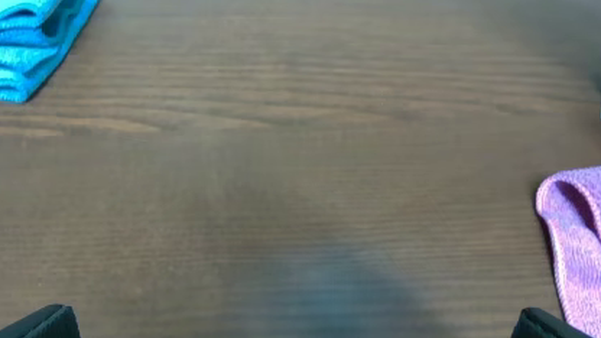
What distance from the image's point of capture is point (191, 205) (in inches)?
10.68

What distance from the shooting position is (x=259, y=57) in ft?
1.21

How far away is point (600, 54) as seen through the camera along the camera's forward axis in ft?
1.32

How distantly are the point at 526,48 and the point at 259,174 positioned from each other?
0.27 m

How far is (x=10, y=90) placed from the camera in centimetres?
31.4

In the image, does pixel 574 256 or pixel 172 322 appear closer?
pixel 172 322

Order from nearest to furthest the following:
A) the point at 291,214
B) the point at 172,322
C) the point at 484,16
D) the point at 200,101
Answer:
the point at 172,322 < the point at 291,214 < the point at 200,101 < the point at 484,16

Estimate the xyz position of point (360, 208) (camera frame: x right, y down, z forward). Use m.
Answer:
(0.035, 0.023, 0.277)

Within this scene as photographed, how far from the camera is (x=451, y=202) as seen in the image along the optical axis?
28.4 cm

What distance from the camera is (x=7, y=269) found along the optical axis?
237 millimetres

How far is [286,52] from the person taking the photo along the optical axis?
37.6cm

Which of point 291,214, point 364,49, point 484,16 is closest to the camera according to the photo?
point 291,214

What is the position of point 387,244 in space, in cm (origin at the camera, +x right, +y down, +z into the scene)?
(4.8, 4.2, 26.2)

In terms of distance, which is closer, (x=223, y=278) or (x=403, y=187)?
(x=223, y=278)

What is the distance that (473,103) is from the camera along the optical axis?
348 mm

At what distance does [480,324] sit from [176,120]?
0.22 m

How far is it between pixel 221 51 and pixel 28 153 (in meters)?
0.16

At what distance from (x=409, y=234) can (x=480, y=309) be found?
5.3cm

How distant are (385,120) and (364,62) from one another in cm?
6.8

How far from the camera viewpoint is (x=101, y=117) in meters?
0.31

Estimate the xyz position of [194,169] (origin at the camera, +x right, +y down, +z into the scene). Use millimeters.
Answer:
(-66, 0, 289)

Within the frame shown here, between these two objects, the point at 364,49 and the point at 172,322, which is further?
the point at 364,49

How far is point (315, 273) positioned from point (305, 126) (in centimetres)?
11.2
